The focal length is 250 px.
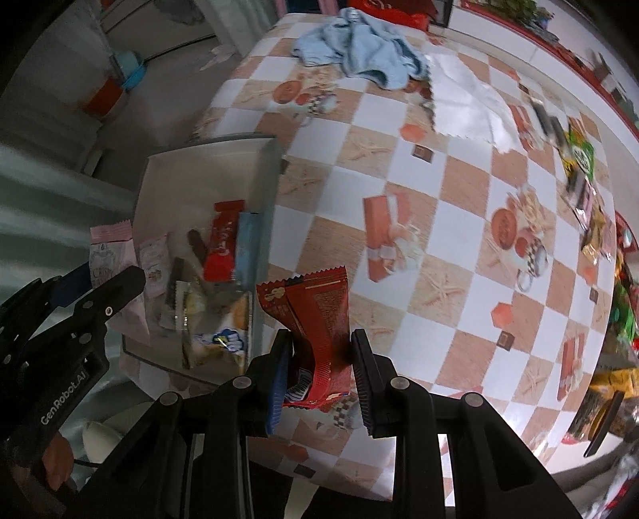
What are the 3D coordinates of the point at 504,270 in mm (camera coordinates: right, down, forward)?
(216, -3, 232)

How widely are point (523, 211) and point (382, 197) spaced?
0.197 m

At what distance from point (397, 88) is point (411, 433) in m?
0.360

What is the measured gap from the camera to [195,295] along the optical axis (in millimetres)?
221

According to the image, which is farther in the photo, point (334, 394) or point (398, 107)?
point (398, 107)

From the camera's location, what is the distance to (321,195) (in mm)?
253

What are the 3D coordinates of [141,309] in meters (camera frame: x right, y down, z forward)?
(-0.134, 0.027, 0.146)

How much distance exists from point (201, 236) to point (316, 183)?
0.143 m

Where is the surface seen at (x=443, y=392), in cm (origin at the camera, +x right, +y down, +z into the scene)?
(14.0, 13.7, 23.4)

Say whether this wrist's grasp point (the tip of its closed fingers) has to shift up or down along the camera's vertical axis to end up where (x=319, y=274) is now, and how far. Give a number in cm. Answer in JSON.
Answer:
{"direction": "up", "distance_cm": 3.6}

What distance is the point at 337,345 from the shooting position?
0.105 metres

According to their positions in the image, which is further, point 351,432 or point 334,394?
point 351,432

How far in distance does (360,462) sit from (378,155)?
37.0 centimetres

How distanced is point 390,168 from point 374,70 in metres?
0.157

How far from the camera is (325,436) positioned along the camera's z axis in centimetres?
24.4

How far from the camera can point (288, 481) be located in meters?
0.239

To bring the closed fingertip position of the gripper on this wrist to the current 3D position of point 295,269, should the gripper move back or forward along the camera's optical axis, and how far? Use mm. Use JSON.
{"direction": "forward", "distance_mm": 123}

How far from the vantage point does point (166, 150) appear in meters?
0.247

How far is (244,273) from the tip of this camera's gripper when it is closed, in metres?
0.140

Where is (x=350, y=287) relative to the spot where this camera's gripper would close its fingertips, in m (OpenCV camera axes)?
(0.028, -0.022, 0.122)

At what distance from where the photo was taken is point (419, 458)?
4.3 centimetres

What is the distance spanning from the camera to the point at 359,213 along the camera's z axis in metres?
0.250

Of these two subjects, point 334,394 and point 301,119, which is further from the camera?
point 301,119

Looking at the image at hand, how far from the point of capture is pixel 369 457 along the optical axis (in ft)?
0.780

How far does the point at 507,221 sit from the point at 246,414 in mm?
321
